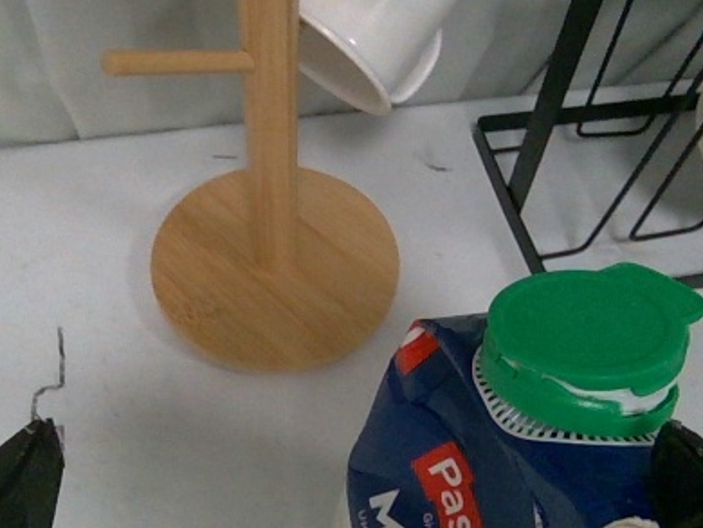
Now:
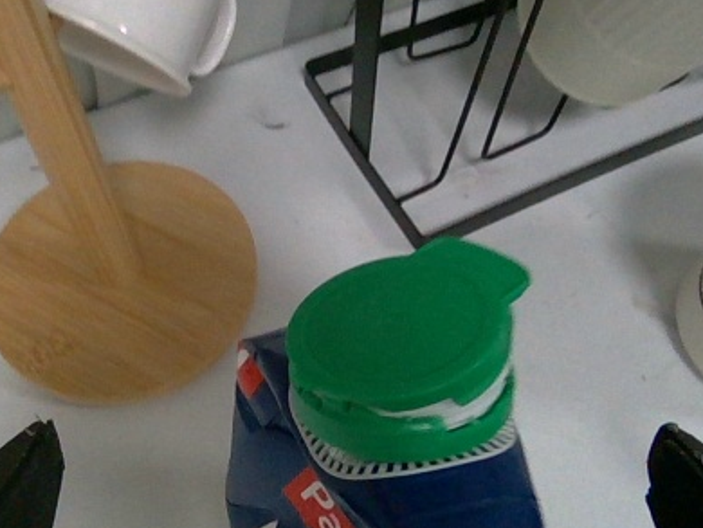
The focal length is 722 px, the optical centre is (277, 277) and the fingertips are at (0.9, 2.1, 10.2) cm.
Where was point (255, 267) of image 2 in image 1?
[395, 284]
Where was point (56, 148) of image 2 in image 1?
[267, 131]
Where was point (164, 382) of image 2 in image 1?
[294, 363]
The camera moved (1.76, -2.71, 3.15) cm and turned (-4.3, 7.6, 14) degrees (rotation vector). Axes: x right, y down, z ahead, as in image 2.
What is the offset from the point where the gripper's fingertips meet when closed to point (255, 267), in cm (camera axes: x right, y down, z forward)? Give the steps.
In image 1: (395, 284)
Lens distortion: small
Corrected for the turn = (395, 284) rotated by (4.3, -7.6, -14) degrees = (291, 214)
Disparity in y = 214 - 267 = -53 px
Pixels from centre = 214 - 277 = -63 px
Depth = (focal length × move down - pixels from centre × move ahead) / disparity = (722 × (-2.71) - (-63) × 3.15) / (-53) = (-1956.62 - (-198.45)) / (-53) = -1758.17 / (-53) = 33.2 cm
Right of the camera = (x - centre x) × depth / focal length = (255 - 277) × 33.2 / 722 = -1.0 cm
Down from the camera = (y - centre y) × depth / focal length = (267 - 277) × 33.2 / 722 = -0.5 cm
From the fingertips = (right, down, depth) - fingertips = (-1.0, -0.5, 33.2) - (0.9, 2.1, 10.2) = (-1.9, -2.6, 23.0) cm
Would closing now pinch that exact spot? no
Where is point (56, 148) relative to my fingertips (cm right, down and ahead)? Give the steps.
In image 1: (267, 131)
Lens distortion: small
Corrected for the turn = (267, 131) rotated by (4.3, -7.6, -14) degrees = (127, 91)
Disparity in x = 127 - 56 = 71 px
Pixels from centre = 127 - 277 = -150 px
Depth = (focal length × move right - pixels from centre × move ahead) / disparity = (722 × 1.76 - (-150) × 3.15) / 71 = (1270.72 - (-472.5)) / 71 = 1743.22 / 71 = 24.6 cm
Right of the camera = (x - centre x) × depth / focal length = (56 - 277) × 24.6 / 722 = -7.5 cm
Down from the camera = (y - centre y) × depth / focal length = (148 - 277) × 24.6 / 722 = -4.4 cm
From the fingertips = (right, down, depth) - fingertips = (-7.5, -4.4, 24.6) - (0.9, 2.1, 10.2) = (-8.4, -6.5, 14.4) cm
Would closing now pinch that exact spot? no
